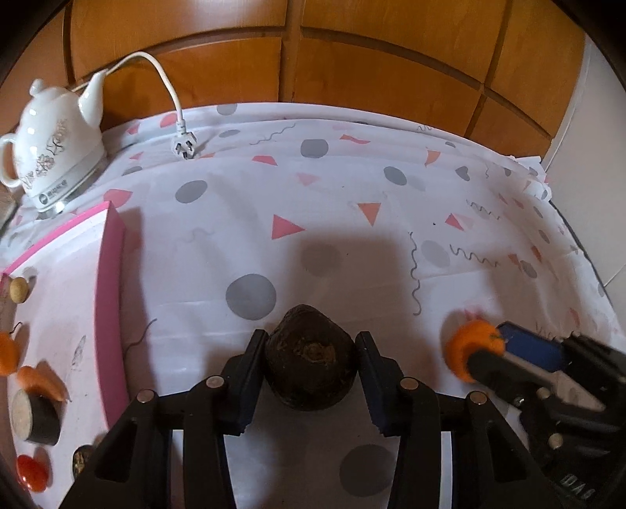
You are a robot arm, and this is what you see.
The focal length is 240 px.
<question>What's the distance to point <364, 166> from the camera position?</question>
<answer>25.1cm, roughly.</answer>
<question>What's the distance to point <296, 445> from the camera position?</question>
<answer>9.5cm, roughly.</answer>
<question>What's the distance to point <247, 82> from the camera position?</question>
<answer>26.7cm, roughly.</answer>
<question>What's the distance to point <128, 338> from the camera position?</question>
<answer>11.2cm, roughly.</answer>
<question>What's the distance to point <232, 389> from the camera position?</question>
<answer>7.4cm, roughly.</answer>
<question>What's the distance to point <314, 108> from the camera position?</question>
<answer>31.0cm, roughly.</answer>
